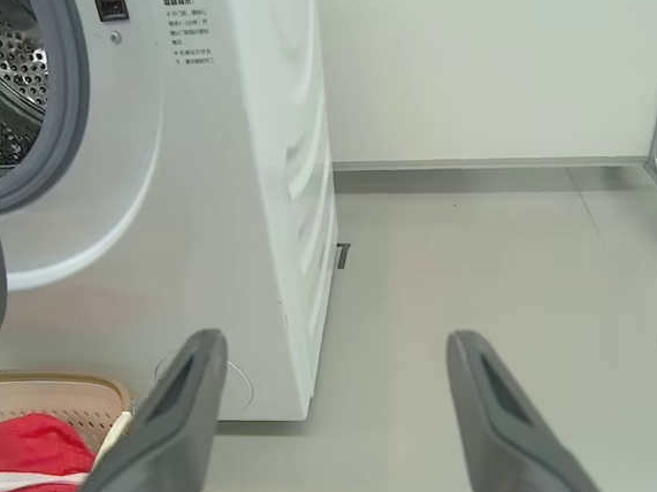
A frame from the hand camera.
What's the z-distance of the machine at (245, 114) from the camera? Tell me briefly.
The machine at (245, 114) is at a depth of 42.3 centimeters.

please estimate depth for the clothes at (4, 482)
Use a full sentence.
Relative to the camera, the clothes at (4, 482) sit at a depth of 46.3 centimeters.

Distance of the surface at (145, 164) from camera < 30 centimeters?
No.

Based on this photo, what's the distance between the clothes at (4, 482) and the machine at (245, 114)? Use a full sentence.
In the real scene, the clothes at (4, 482) and the machine at (245, 114) are separated by 37.1 centimeters, point to point.

